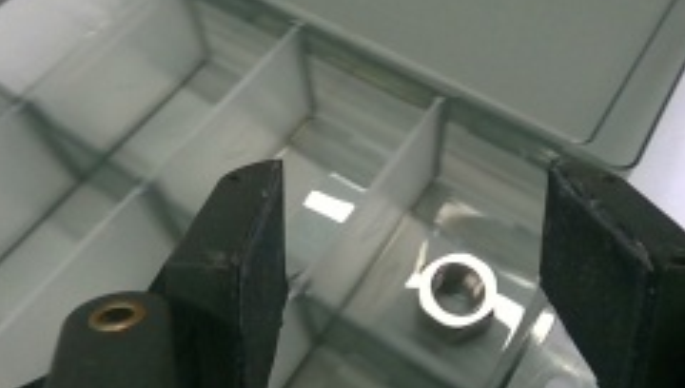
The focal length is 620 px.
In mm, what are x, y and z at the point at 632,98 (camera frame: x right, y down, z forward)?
(97, -32, 203)

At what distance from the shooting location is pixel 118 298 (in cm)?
7.0

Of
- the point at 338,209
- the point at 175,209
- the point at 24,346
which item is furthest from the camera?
the point at 338,209

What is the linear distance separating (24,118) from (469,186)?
0.430ft

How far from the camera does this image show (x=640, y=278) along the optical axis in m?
0.07

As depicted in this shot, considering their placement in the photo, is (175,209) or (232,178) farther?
(175,209)

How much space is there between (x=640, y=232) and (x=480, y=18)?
0.548 ft

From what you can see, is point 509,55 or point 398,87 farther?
point 509,55

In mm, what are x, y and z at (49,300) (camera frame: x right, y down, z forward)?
(-68, 25, 147)

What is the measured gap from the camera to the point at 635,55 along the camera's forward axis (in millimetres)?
212

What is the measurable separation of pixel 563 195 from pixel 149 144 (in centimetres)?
15.8

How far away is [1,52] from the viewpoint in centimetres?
20.7

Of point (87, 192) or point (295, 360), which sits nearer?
point (295, 360)

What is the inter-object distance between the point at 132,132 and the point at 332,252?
10.5 centimetres

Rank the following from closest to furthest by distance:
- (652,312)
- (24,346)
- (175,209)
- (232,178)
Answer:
(652,312), (232,178), (24,346), (175,209)

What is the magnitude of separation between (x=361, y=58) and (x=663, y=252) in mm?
117

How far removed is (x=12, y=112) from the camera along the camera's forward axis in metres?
0.17

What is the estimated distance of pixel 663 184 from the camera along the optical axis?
192 millimetres

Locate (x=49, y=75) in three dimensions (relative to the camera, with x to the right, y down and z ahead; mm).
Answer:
(-82, -34, 176)

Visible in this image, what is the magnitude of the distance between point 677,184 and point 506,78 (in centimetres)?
6.4

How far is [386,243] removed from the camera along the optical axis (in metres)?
0.18

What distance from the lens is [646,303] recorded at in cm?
6.9

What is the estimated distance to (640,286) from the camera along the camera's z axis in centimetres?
7.0
